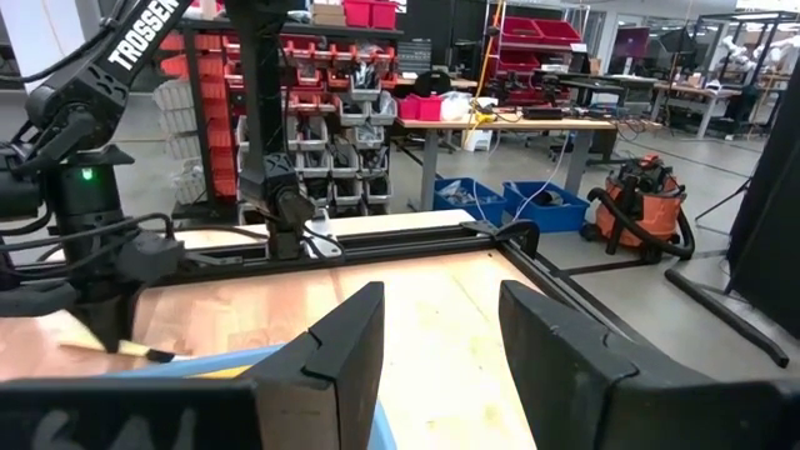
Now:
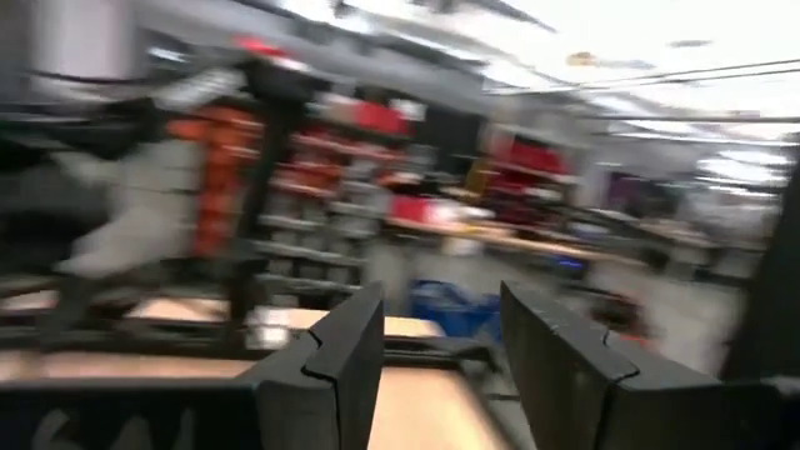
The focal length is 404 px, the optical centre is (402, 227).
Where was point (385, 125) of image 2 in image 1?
[377, 22]
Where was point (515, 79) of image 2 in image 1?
out of view
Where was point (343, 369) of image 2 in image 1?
on the gripper
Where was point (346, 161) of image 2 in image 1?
[345, 69]
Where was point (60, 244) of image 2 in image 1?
moved
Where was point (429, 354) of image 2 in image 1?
[472, 238]
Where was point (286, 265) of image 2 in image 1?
[311, 187]
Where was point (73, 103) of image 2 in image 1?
moved
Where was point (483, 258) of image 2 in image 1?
[501, 147]
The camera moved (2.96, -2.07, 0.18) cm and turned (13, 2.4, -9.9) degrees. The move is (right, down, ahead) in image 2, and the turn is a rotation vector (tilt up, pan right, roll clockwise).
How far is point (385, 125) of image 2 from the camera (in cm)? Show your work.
In image 1: (377, 22)
Lens distortion: small
Corrected for the turn = (377, 22) rotated by (-13, -2.4, 9.9) degrees = (388, 124)
Parallax in x = 388 - 385 = 3 px, too small to triangulate
Estimated depth ≈ 217.0 cm
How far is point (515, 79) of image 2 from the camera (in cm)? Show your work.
In image 1: out of view, so can't triangulate
Estimated depth ≈ 506.8 cm
